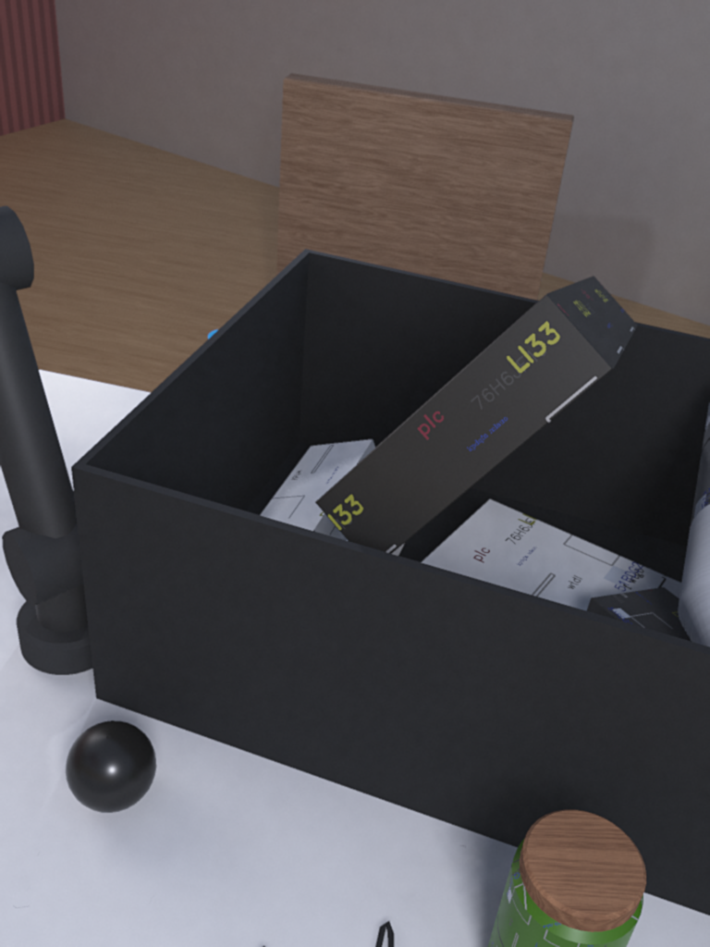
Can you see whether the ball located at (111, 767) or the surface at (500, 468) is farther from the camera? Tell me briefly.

That would be the surface at (500, 468).

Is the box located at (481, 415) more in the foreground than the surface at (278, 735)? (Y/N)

Y

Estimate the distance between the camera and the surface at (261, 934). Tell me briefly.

It's about 62.7 centimeters away.

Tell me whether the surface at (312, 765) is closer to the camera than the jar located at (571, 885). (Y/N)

N

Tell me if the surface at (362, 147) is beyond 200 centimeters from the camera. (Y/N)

Y

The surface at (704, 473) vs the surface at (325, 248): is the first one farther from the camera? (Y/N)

N

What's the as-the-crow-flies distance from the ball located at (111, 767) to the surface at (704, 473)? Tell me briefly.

Looks like 48.3 centimeters.

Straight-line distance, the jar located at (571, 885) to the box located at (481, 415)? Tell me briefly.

Approximately 26.8 centimeters.

